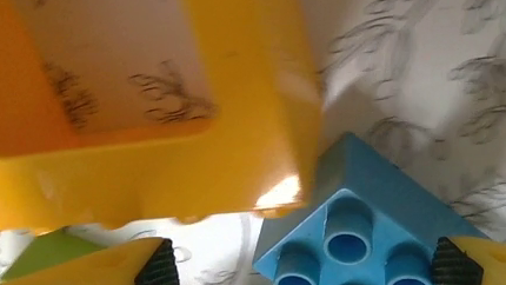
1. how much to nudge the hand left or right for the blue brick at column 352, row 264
right by 0.8 centimeters
